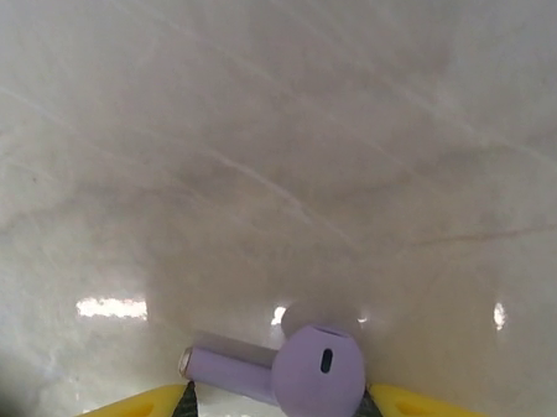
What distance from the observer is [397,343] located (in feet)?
0.28

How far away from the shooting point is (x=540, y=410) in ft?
0.29

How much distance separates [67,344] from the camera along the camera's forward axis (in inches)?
3.72

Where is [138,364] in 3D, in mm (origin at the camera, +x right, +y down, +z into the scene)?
(-28, 31, 94)

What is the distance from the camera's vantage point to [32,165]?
0.08 meters

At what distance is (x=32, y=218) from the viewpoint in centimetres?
8.4

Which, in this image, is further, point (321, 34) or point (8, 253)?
point (8, 253)

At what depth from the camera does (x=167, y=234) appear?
0.08 meters

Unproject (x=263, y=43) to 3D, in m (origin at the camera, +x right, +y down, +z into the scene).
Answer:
(-0.002, -0.023, 0.068)

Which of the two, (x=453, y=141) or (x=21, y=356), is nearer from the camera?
(x=453, y=141)

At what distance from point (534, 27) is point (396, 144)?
22 millimetres

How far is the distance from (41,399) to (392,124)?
9.1cm

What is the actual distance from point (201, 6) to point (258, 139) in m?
0.02

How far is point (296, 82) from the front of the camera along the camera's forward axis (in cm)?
7.0

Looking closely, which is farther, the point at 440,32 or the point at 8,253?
the point at 8,253

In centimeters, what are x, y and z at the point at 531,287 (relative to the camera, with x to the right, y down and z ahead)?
(4.1, 1.3, 7.8)

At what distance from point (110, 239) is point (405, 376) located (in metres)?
0.06

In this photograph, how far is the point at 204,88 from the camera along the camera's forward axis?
72mm

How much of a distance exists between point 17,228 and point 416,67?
7.1cm

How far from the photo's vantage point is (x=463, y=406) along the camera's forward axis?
89 mm

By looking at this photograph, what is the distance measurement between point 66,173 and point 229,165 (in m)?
0.03
